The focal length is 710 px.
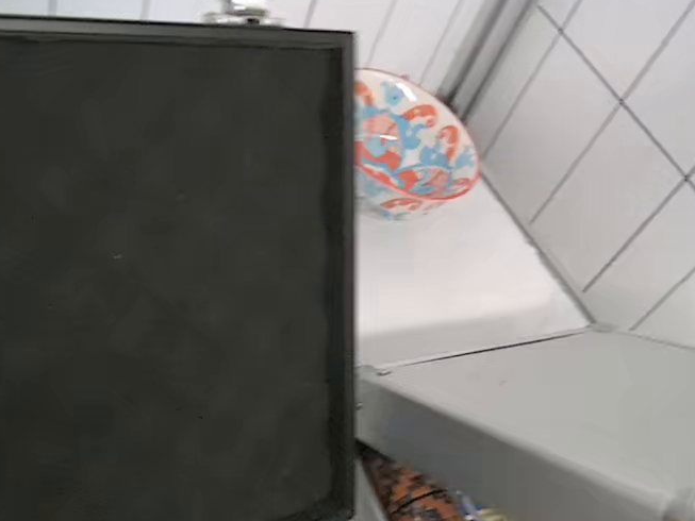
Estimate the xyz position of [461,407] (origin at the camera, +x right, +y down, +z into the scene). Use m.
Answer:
(0.050, 0.061, 0.307)

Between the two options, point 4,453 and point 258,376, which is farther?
point 258,376

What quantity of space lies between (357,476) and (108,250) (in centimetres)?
17.3

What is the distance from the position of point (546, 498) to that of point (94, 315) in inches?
6.85

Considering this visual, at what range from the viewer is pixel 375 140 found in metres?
0.554

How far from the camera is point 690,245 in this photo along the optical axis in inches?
23.27

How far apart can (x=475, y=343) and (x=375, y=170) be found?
0.139m

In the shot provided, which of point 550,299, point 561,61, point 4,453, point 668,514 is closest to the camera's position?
point 668,514

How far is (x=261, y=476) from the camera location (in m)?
0.312

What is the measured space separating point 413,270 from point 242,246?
0.238m

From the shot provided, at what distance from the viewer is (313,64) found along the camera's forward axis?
0.292 m

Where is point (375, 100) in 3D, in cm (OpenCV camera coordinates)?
(2.1, -10.5, 56.0)

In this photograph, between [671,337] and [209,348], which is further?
[671,337]

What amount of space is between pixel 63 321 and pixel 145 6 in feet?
0.972

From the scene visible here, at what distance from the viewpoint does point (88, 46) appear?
0.242m

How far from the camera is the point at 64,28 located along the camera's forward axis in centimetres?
23.5

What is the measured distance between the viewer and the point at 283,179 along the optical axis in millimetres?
294

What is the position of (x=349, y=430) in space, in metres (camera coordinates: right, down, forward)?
(0.002, 0.075, 0.328)

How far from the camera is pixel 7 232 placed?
0.233 metres

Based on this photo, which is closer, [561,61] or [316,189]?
[316,189]

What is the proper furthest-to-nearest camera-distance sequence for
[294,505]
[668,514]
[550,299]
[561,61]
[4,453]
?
[561,61], [550,299], [294,505], [4,453], [668,514]

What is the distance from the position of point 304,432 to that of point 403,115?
30.0 centimetres

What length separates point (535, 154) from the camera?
68.7 cm
